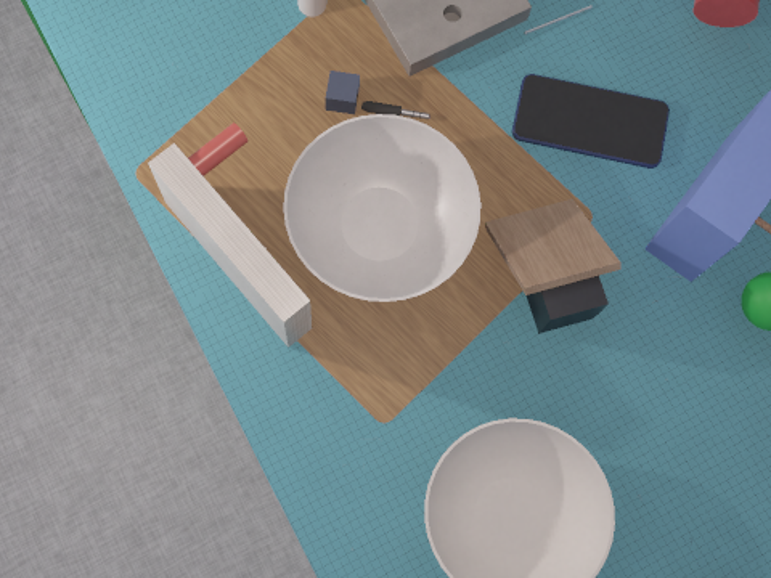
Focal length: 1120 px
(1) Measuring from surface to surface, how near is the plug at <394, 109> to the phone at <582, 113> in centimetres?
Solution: 8 cm
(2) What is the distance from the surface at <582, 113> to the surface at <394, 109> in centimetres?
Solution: 19 cm
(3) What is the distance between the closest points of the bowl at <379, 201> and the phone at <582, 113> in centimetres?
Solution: 9 cm
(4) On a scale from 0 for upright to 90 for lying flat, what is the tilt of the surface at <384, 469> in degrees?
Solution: 90 degrees
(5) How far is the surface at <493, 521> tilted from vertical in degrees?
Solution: 90 degrees
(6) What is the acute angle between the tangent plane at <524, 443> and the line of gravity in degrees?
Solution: 43 degrees
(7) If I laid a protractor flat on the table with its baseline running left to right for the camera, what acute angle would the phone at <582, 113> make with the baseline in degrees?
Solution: 12 degrees
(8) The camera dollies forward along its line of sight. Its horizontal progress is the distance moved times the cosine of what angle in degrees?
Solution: 75 degrees
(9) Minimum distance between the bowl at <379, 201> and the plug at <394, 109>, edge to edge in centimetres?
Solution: 4 cm
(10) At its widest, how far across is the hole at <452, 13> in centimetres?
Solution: 2 cm
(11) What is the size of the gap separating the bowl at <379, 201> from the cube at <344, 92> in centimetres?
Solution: 4 cm
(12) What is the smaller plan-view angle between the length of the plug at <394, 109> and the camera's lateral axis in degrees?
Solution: 10 degrees
